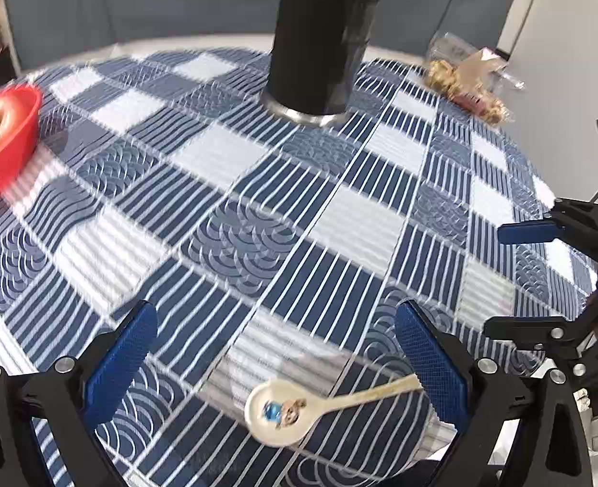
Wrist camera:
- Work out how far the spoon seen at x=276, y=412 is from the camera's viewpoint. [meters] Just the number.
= 0.162
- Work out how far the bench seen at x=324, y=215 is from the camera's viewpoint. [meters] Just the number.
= 0.255
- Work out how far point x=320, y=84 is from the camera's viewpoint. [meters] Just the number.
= 0.283
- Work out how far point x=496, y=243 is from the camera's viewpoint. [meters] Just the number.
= 0.288
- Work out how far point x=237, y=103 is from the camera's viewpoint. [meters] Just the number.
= 0.326
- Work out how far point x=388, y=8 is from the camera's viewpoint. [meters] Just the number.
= 0.452
